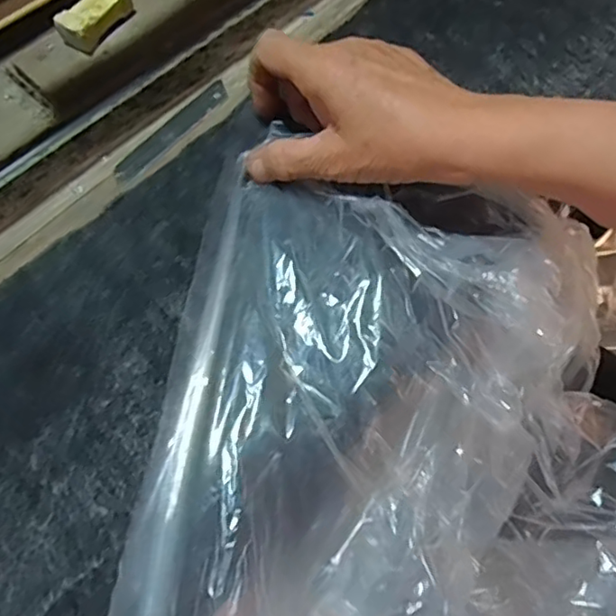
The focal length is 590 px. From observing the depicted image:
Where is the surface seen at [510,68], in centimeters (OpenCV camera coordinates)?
(13.0, -15.3, 37.6)

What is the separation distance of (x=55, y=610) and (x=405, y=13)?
0.403m

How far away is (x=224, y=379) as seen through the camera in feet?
0.981

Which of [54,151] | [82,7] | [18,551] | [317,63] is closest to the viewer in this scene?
[18,551]

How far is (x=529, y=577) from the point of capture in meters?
0.366

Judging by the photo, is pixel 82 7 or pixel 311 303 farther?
pixel 82 7

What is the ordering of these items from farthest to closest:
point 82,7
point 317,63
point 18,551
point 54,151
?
point 82,7
point 54,151
point 317,63
point 18,551

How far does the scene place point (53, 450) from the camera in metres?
0.287

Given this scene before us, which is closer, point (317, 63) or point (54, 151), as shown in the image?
point (317, 63)

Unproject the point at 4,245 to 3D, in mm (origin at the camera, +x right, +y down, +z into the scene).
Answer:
(-176, -36, 341)

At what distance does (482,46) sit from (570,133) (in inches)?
6.28

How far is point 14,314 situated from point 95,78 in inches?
6.01

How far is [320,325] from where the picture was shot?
0.989 feet

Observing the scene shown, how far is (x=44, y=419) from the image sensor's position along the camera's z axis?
0.966 feet

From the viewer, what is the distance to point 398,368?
0.933 feet

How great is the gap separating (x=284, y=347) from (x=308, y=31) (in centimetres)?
24.0

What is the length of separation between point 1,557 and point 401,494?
0.185 metres

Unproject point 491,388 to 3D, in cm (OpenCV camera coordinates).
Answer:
(8.3, 3.6, 26.9)

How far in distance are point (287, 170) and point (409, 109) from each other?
7.8cm

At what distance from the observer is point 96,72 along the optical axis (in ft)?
1.182

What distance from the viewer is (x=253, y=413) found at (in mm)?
287

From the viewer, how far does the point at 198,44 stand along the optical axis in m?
0.368
